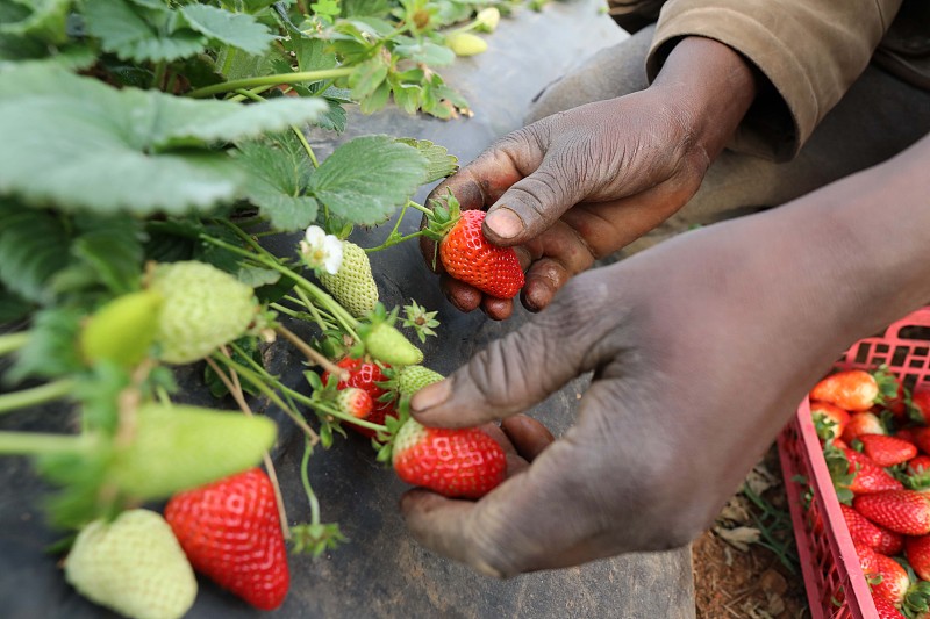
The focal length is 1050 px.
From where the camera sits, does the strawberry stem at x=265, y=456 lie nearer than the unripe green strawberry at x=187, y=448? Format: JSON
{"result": false}
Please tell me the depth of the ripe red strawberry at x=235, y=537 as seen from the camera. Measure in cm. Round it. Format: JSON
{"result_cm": 29}
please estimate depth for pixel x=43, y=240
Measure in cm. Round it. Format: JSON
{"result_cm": 28}
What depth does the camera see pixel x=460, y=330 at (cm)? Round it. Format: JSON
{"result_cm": 46}
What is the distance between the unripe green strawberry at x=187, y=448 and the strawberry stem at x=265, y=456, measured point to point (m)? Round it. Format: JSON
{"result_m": 0.06}
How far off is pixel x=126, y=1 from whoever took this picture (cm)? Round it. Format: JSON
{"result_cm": 31}
